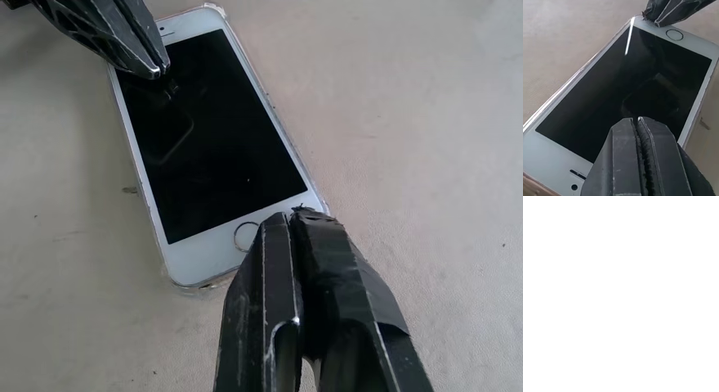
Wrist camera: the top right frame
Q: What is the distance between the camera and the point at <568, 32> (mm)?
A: 172 mm.
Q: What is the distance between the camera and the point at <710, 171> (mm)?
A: 118 mm.
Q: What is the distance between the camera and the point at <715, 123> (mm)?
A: 141 mm.
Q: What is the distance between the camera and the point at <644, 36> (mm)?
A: 156 mm.
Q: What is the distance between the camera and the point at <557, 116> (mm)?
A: 112 mm.
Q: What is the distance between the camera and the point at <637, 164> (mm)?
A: 66 mm.
